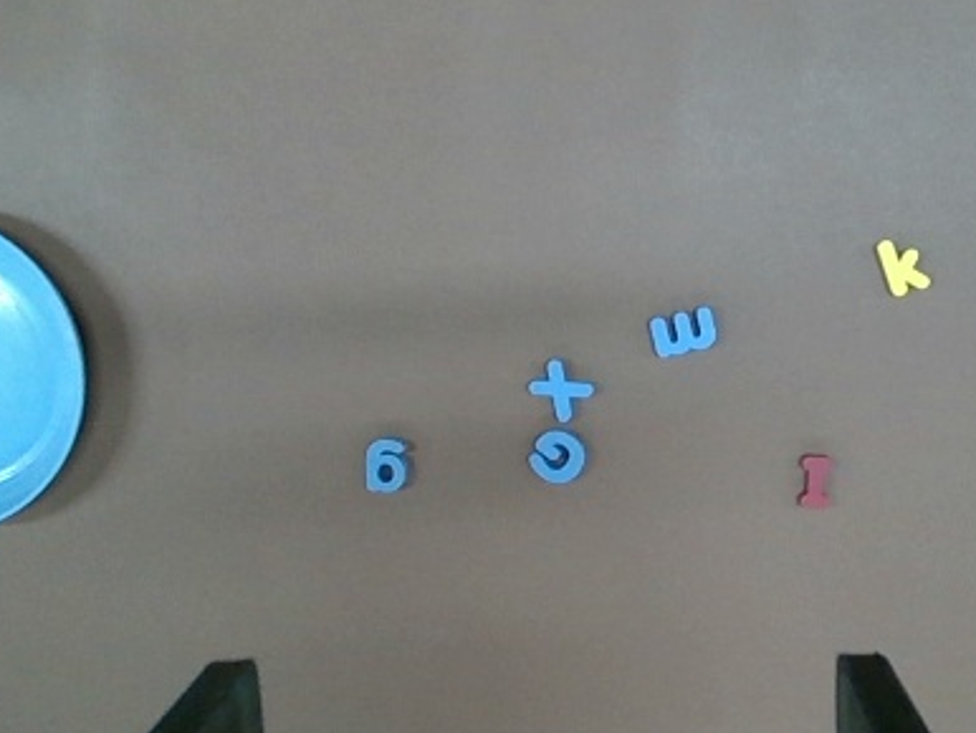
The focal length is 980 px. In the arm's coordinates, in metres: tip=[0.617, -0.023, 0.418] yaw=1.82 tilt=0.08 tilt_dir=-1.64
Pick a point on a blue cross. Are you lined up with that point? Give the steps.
Blue cross: pixel (555, 387)
Where the gripper would land: (644, 351)
Offset right in the image ≈ -0.054 m
Offset up in the image ≈ -0.020 m
Image right, in the arm's axes = (cos(yaw), sin(yaw)) = (cos(1.82), sin(1.82)) = (-0.247, 0.969)
Image up, in the arm's axes = (-sin(yaw), cos(yaw)) = (-0.969, -0.247)
Move = offset right · image right + offset up · image up = -0.054 · (-0.247, 0.969) + (-0.020) · (-0.969, -0.247) = (0.033, -0.047) m
Target = tip + move = (0.617, -0.023) + (0.033, -0.047) = (0.650, -0.070) m
Distance to move = √(0.033² + (-0.047)²) = 0.057 m
Lined up (within 0.02 m)? 0.057 ≥ 0.02, so no
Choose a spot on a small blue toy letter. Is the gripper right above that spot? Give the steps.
Small blue toy letter: pixel (678, 334)
Where the gripper would land: (644, 351)
Offset right in the image ≈ 0.020 m
Offset up in the image ≈ 0.010 m
Image right, in the arm's axes = (cos(yaw), sin(yaw)) = (cos(1.82), sin(1.82)) = (-0.247, 0.969)
Image up, in the arm's axes = (-sin(yaw), cos(yaw)) = (-0.969, -0.247)
Move = offset right · image right + offset up · image up = 0.020 · (-0.247, 0.969) + 0.010 · (-0.969, -0.247) = (-0.015, 0.017) m
Target = tip + move = (0.617, -0.023) + (-0.015, 0.017) = (0.602, -0.006) m
Distance to move = √((-0.015)² + 0.017²) = 0.023 m
Lined up (within 0.02 m)? 0.023 ≥ 0.02, so no
